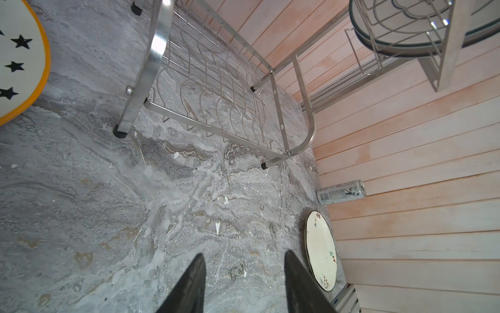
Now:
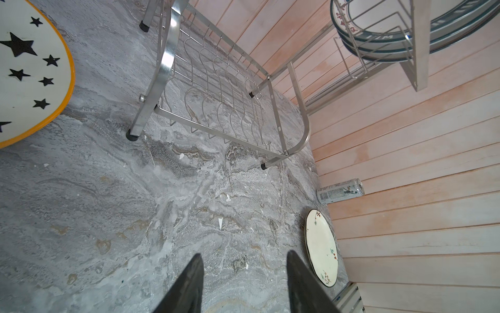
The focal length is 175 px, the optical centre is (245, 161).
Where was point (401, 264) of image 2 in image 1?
[400, 267]
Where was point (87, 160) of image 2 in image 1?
[66, 159]
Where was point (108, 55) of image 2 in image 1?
[94, 39]
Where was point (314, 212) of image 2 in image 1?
[314, 214]
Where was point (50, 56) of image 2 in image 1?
[20, 37]
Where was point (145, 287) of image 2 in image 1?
[132, 303]
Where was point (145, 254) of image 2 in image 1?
[132, 266]
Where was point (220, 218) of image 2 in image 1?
[217, 223]
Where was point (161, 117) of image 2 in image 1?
[152, 112]
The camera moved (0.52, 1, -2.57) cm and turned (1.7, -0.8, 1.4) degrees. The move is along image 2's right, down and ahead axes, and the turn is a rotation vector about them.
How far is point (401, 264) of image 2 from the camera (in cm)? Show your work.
Same point in image 1: (400, 267)
Lens distortion: small, but non-square pixels can throw off triangulation
Estimated depth ≈ 59.0 cm
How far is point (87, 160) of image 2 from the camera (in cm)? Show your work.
Same point in image 1: (66, 159)
Lens distortion: small
With the camera's turn undone = (66, 159) rotated by (-1.7, 0.8, -1.4) degrees = (71, 168)
Parallax in x = 71 - 87 = -16 px
Pixels from centre = 71 - 245 = -174 px
Depth = (focal length · move right - pixels from centre · move ahead) / parallax = (175 · 0.52 - (-174) · (-2.57)) / (-16) = (91 - 447.18) / (-16) = -356.18 / (-16) = 22.3 cm
